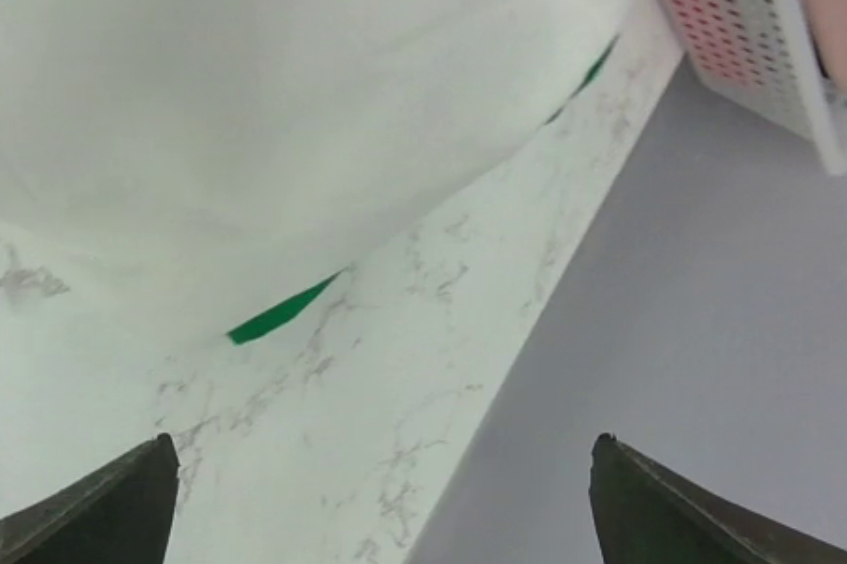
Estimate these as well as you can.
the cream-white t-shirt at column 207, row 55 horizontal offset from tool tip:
0.05 metres to the left
